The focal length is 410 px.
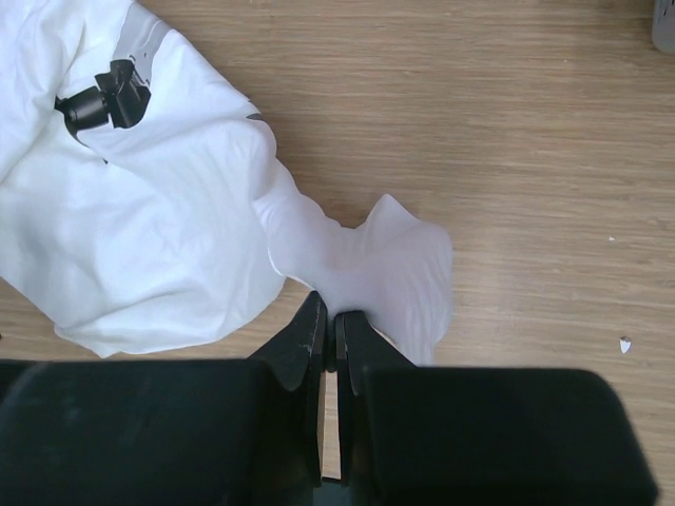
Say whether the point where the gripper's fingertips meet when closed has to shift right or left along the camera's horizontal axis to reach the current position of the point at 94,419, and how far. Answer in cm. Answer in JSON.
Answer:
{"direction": "left", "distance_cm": 1.6}

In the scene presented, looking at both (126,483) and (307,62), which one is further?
(307,62)

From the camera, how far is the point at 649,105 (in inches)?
12.94

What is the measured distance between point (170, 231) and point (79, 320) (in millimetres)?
139

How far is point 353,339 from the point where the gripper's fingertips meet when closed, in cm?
5.1

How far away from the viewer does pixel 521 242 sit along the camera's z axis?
13.71 inches

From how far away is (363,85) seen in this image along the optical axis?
0.355m

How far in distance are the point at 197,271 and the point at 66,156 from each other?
170 millimetres

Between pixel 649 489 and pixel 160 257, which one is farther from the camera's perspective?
pixel 160 257

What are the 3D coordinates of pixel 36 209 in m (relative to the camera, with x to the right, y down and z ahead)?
(-0.279, -0.040, 0.376)

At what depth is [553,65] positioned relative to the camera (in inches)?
13.22

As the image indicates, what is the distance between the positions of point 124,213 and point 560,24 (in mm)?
401

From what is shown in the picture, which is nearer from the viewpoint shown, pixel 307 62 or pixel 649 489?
pixel 649 489

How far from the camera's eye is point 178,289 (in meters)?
0.363

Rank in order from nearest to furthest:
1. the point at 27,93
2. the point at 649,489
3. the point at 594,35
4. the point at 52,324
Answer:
the point at 649,489, the point at 594,35, the point at 27,93, the point at 52,324

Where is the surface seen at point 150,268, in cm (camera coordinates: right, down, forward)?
(-16.7, 1.4, 36.3)

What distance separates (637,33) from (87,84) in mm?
465

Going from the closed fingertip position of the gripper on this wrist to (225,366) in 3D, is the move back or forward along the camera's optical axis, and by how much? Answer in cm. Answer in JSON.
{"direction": "back", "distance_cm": 11.0}

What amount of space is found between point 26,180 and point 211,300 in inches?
8.51

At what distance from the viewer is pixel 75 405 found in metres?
0.033

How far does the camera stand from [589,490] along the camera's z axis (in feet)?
0.095

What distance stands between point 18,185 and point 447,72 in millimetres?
400

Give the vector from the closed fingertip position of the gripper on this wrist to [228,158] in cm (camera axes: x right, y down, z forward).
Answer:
(-6.7, -7.7, 11.1)

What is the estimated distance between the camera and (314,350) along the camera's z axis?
0.091 metres

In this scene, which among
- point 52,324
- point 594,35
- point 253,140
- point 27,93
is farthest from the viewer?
point 52,324

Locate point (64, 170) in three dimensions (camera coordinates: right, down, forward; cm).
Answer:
(-25.2, -7.6, 37.6)

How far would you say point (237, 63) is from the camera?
1.204ft
